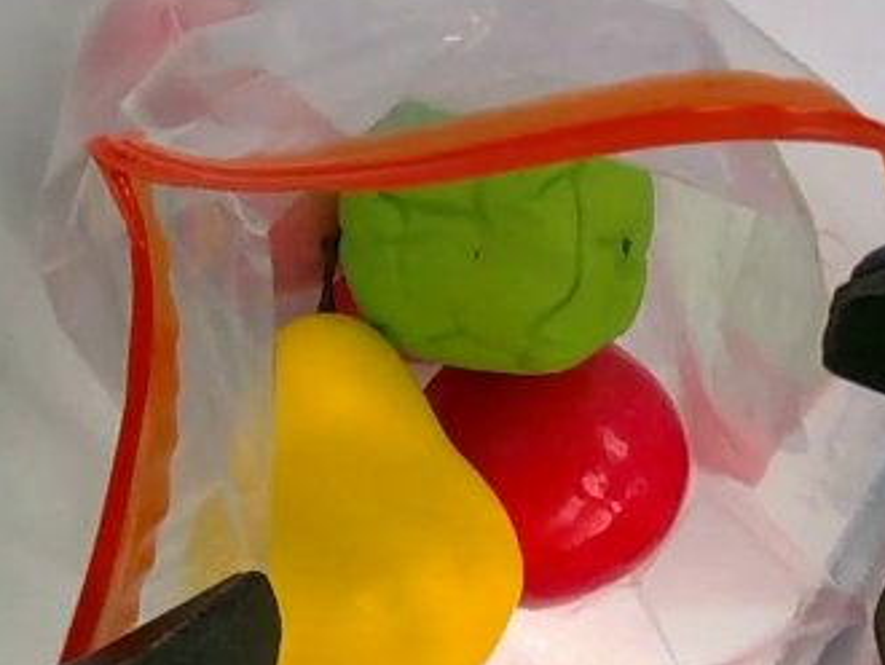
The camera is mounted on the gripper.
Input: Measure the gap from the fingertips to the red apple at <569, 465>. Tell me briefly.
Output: 12.1 centimeters, roughly.
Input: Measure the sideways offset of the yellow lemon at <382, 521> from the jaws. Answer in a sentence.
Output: My estimate is 4.4 centimeters left.
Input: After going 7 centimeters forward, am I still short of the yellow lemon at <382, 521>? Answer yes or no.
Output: No
